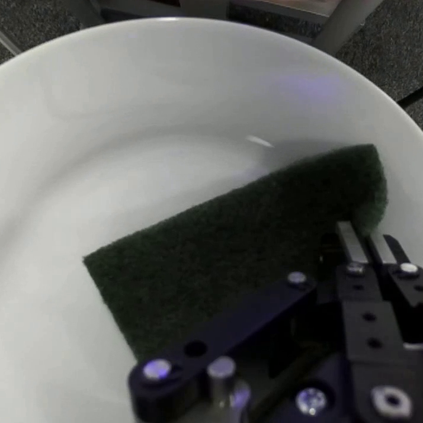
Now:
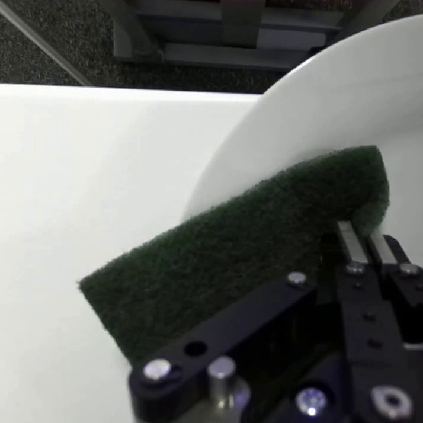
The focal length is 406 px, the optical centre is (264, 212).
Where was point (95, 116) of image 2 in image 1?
out of view
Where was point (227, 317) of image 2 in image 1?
on the gripper
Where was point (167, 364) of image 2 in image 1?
on the gripper
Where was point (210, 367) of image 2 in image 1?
on the gripper
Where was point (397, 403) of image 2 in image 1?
on the gripper
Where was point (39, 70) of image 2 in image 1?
[0, 48]
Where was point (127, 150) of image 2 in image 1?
out of view
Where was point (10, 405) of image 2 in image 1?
out of view
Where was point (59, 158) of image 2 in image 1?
out of view
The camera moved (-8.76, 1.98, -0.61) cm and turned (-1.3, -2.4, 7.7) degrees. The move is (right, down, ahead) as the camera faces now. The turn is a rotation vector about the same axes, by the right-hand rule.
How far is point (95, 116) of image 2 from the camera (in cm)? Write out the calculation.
Same point in image 1: out of view, so can't triangulate
Depth ≈ 16.9 cm
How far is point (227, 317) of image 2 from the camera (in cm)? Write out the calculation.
Same point in image 1: it moves with the camera, so can't triangulate
Depth ≈ 10.5 cm
